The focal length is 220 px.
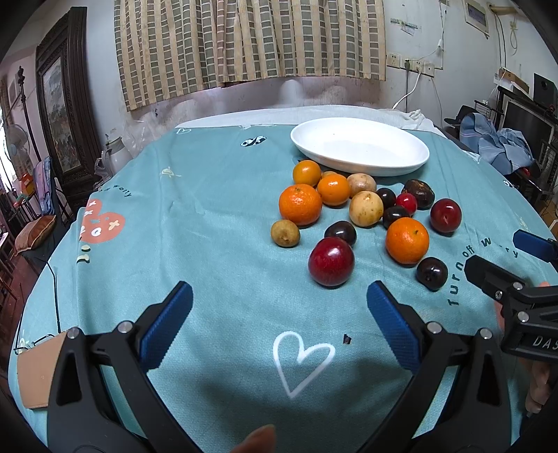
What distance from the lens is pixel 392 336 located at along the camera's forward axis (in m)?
0.074

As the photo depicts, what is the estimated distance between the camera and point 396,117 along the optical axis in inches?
21.13

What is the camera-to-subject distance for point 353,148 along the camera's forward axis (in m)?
0.365

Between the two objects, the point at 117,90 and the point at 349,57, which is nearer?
the point at 349,57

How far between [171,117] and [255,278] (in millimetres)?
1263

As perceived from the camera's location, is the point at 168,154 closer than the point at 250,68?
Yes

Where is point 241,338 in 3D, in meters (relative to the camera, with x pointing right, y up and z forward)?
(-0.027, -0.087, 0.140)

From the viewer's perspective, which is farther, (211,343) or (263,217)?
(263,217)

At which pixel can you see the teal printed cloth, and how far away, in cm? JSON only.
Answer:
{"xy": [216, 223], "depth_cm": 24.0}

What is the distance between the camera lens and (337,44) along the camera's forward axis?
2.415ft

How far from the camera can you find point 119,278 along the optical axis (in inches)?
7.05

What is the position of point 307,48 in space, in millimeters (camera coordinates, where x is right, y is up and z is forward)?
(137, 810, 754)

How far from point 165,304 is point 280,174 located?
25.9 cm

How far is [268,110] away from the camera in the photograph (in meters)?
0.641

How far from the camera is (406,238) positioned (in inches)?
6.44

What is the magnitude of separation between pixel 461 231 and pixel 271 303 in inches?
9.31

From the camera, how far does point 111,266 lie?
0.191 metres

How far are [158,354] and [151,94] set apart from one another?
1.260 meters
